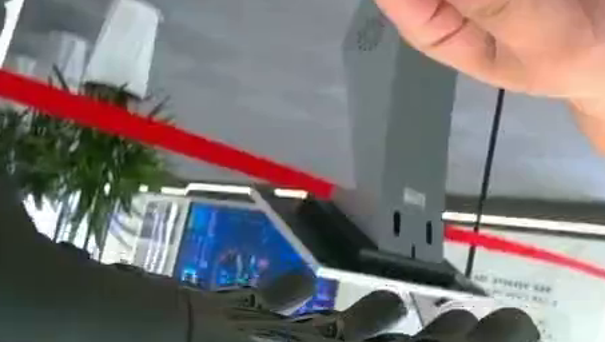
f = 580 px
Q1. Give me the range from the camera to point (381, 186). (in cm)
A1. 112.5 centimetres

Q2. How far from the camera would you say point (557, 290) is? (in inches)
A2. 188.3 inches

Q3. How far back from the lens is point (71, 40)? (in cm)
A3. 336.3 centimetres

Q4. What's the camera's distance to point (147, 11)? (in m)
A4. 2.771 metres

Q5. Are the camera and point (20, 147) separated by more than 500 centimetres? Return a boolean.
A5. False

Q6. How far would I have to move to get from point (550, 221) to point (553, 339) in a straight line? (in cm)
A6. 103.2 centimetres

